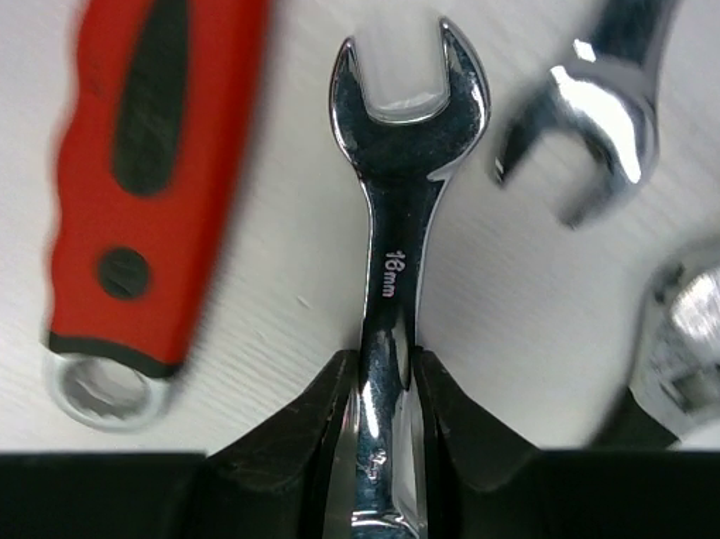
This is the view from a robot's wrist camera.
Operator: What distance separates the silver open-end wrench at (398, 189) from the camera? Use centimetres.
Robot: About 12.1 cm.
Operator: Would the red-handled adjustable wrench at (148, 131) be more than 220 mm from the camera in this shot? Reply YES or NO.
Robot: NO.
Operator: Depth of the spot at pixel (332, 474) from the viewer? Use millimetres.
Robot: About 80 mm.
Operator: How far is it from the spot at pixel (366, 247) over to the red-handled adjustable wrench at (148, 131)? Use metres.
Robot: About 0.052 m.
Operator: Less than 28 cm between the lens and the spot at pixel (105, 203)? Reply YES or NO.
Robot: YES.
